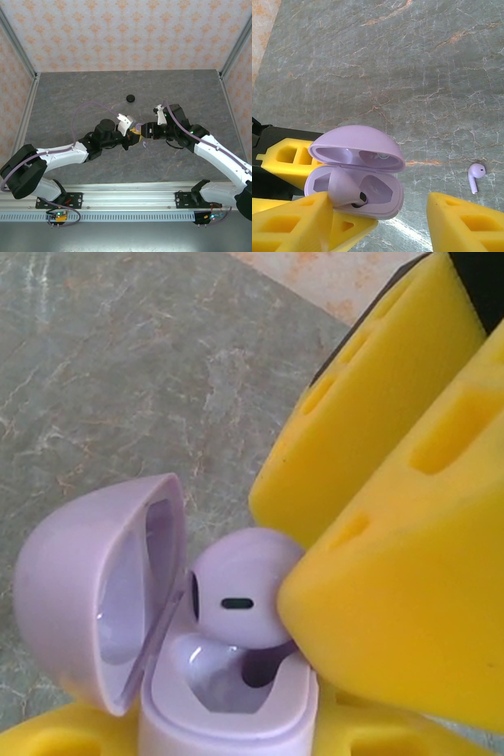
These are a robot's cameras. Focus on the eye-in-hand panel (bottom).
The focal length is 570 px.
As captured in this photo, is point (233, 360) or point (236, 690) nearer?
point (236, 690)

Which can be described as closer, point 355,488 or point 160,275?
point 355,488

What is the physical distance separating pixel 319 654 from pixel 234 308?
0.49 metres

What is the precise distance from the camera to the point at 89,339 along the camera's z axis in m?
0.41

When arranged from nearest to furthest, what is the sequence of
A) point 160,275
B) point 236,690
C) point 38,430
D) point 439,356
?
1. point 236,690
2. point 439,356
3. point 38,430
4. point 160,275

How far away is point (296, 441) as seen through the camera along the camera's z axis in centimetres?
10.9

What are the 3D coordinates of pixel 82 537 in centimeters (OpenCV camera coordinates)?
(-1.9, 0.4, 6.4)

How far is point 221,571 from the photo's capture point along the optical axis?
71mm

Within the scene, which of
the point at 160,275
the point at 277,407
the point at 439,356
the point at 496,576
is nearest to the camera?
the point at 496,576

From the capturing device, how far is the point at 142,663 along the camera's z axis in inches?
2.76

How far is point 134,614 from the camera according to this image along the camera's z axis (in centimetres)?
7.3

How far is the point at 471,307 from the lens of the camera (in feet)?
0.35

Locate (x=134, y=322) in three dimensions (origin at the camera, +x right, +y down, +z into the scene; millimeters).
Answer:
(-93, -145, 445)

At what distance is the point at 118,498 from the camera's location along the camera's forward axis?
75mm

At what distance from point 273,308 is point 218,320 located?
7.6 centimetres

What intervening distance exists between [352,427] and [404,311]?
0.91 inches

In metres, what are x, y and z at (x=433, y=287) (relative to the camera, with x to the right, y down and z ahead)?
(0.034, -0.040, 0.106)

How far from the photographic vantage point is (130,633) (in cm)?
7.1

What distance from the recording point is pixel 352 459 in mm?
111

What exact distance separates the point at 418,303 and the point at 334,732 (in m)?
0.08

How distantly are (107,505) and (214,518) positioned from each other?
0.871ft

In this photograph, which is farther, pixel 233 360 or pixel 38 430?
pixel 233 360
